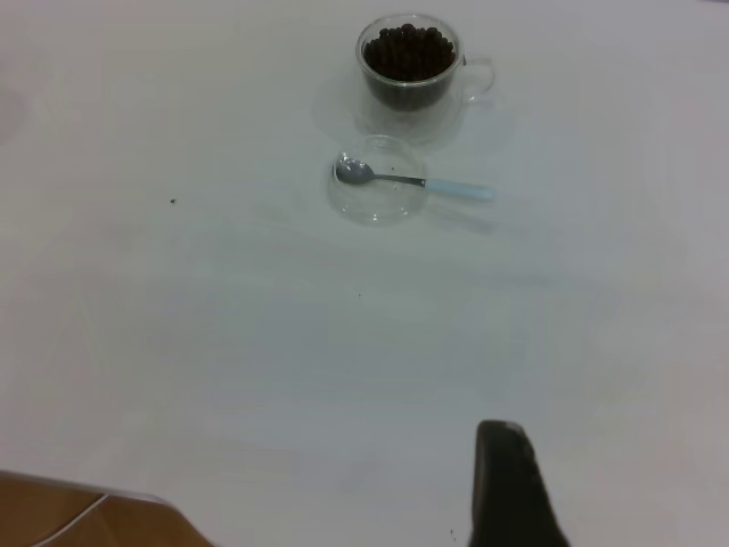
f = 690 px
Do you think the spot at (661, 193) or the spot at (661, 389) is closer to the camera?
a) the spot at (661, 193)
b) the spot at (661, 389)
b
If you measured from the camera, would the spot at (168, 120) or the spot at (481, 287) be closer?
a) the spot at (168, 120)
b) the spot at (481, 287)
b
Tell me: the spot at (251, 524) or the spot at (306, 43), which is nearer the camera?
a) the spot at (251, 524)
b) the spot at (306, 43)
a
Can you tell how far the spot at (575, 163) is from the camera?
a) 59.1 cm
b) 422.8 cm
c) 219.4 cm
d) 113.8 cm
a
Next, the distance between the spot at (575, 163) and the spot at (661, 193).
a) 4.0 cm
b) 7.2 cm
b
